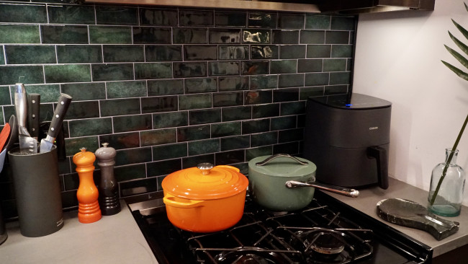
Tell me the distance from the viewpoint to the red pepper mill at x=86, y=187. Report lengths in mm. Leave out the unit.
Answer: 1496
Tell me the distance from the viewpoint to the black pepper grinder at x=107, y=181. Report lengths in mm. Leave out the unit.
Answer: 1539
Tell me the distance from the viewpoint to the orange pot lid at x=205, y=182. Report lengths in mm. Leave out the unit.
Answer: 1439
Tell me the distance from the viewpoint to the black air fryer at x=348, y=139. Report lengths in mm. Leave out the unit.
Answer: 1671
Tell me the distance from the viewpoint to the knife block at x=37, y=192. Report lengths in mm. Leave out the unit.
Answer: 1392
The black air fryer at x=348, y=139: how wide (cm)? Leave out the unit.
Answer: 29.1
